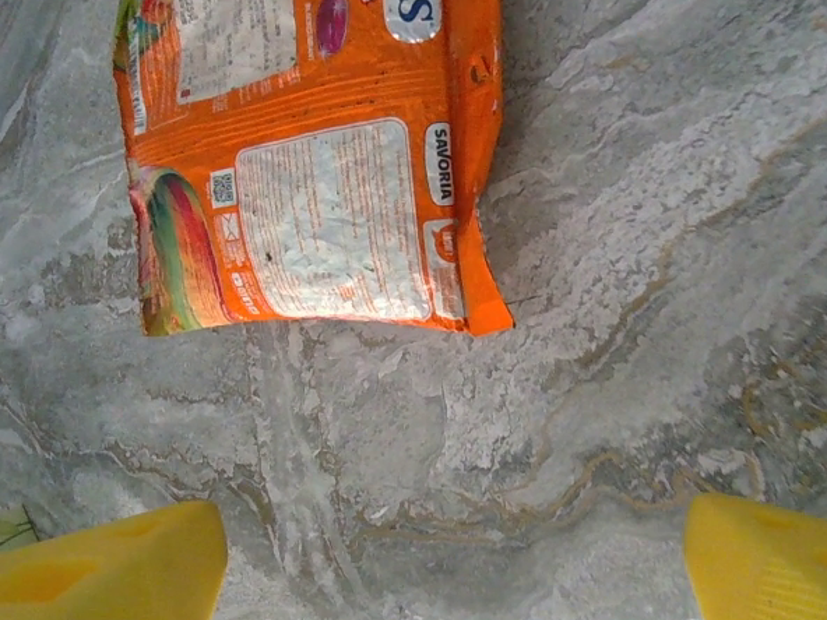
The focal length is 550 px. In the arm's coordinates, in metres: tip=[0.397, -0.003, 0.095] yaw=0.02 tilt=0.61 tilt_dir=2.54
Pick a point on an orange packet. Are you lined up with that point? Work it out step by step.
Orange packet: pixel (312, 122)
Where the gripper would land, going straight down: (583, 414)
Offset right in the picture ≈ -0.070 m
Offset up in the picture ≈ 0.086 m
Picture right, in the arm's axes = (cos(yaw), sin(yaw)) = (cos(0.02), sin(0.02)) = (1.000, 0.020)
Picture up, in the arm's axes = (-sin(yaw), cos(yaw)) = (-0.020, 1.000)
Move = offset right * picture right + offset up * picture up = -0.070 * (1.000, 0.020) + 0.086 * (-0.020, 1.000) = (-0.072, 0.085) m
New position = tip + move = (0.397, -0.003) + (-0.072, 0.085) = (0.325, 0.082) m
Length of the move = sqrt((-0.072)^2 + 0.085^2) = 0.111 m
Lined up (within 0.02 m)? 0.111 >= 0.02, so no
